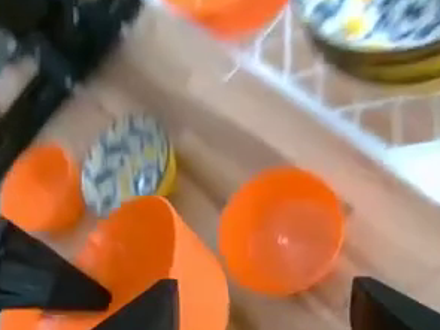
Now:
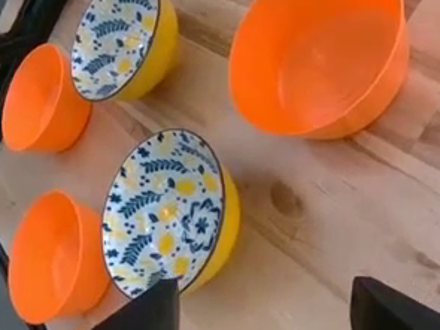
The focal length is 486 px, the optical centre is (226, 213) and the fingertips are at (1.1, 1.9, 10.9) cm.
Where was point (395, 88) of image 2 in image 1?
[330, 267]
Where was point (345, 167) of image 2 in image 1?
[290, 314]
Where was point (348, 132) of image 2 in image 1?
[295, 291]
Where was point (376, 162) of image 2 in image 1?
[313, 315]
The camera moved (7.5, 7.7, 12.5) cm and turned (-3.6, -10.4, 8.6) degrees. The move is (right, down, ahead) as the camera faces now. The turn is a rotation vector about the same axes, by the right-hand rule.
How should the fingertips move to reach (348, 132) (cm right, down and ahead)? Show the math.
In image 1: (295, 291)
Lens distortion: small
Corrected for the turn = (295, 291) rotated by (3.6, 10.4, -8.6) degrees = (396, 244)
Disparity in y = 244 - 132 = 112 px
Pixels from centre = 244 - 213 = 31 px
Depth = (focal length * move down - pixels from centre * move ahead) / disparity = (486 * 7.7 - 31 * 12.5) / 112 = (3742.2 - 387.5) / 112 = 3354.7 / 112 = 30.0 cm
Right of the camera = (x - centre x) * depth / focal length = (348 - 226) * 30.0 / 486 = 7.5 cm
Down from the camera = (y - centre y) * depth / focal length = (132 - 213) * 30.0 / 486 = -5.0 cm
From the fingertips = (right, down, depth) - fingertips = (7.5, -5.0, 30.0) - (1.1, 1.9, 10.9) = (6.4, -6.9, 19.1) cm
Between the fingers? no
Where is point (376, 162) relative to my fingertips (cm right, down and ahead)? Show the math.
In image 1: (313, 315)
Lens distortion: small
Corrected for the turn = (313, 315) rotated by (3.6, 10.4, -8.6) degrees = (419, 267)
Disparity in y = 267 - 162 = 105 px
Pixels from centre = 267 - 213 = 54 px
Depth = (focal length * move down - pixels from centre * move ahead) / disparity = (486 * 7.7 - 54 * 12.5) / 105 = (3742.2 - 675) / 105 = 3067.2 / 105 = 29.2 cm
Right of the camera = (x - centre x) * depth / focal length = (376 - 226) * 29.2 / 486 = 9.0 cm
Down from the camera = (y - centre y) * depth / focal length = (162 - 213) * 29.2 / 486 = -3.1 cm
From the fingertips = (right, down, depth) - fingertips = (9.0, -3.1, 29.2) - (1.1, 1.9, 10.9) = (7.9, -5.0, 18.3) cm
Between the fingers? no
